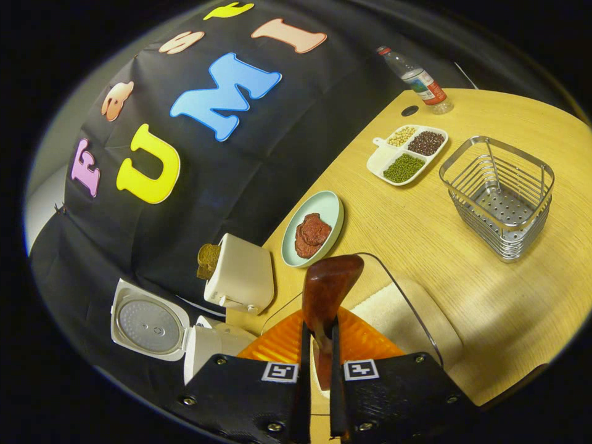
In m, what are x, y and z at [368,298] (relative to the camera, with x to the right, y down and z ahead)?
(0.104, 0.127, 0.257)

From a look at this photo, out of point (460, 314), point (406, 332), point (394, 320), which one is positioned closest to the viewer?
point (460, 314)

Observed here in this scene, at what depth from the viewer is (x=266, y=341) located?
0.300ft

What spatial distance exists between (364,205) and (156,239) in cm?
94.2

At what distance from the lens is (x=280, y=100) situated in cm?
57.4

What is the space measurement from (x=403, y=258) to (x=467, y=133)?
0.28m

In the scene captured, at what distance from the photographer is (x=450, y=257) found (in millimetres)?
182

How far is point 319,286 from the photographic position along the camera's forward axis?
0.09 m

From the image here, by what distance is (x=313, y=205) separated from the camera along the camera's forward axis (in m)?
0.53

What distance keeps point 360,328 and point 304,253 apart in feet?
1.13

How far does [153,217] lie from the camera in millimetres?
743

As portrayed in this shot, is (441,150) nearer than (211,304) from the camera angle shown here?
Yes

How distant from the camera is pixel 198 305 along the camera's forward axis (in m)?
1.05

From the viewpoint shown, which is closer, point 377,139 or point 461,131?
point 461,131

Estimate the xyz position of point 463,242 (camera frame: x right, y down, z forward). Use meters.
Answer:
(0.199, 0.027, 0.174)

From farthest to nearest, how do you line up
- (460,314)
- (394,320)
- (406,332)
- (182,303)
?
(182,303)
(394,320)
(406,332)
(460,314)

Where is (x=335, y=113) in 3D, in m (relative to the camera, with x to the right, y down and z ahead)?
(0.129, -0.446, 0.605)

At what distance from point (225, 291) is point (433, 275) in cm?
41.4

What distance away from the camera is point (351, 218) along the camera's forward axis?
39.5 centimetres

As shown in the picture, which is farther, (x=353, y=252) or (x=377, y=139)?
(x=377, y=139)

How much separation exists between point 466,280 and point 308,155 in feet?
2.19

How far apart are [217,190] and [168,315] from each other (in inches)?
21.47

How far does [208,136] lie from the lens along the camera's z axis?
2.040ft
